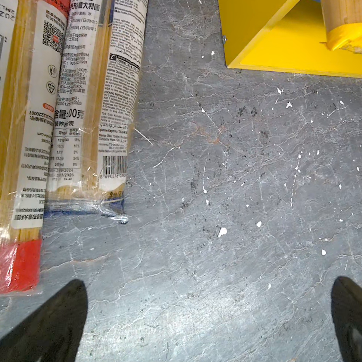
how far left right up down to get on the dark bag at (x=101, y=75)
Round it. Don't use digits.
Left by four inches, up by two inches
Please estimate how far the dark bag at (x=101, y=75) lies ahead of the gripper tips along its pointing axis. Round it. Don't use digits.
Seven inches
